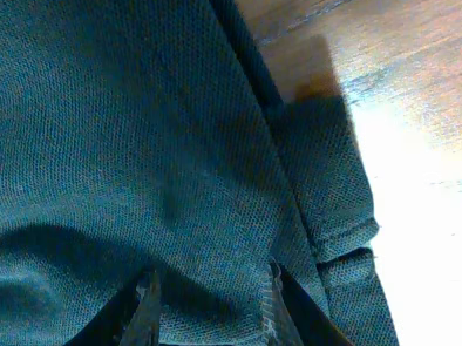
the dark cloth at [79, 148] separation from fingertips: 4.9 centimetres
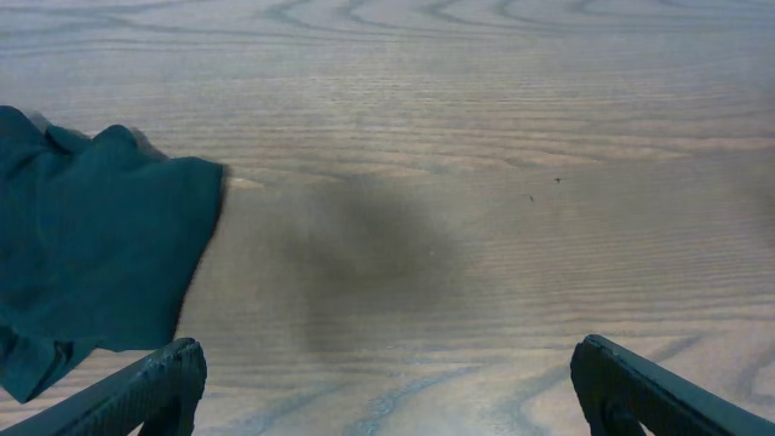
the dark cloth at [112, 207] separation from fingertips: 30.0 centimetres
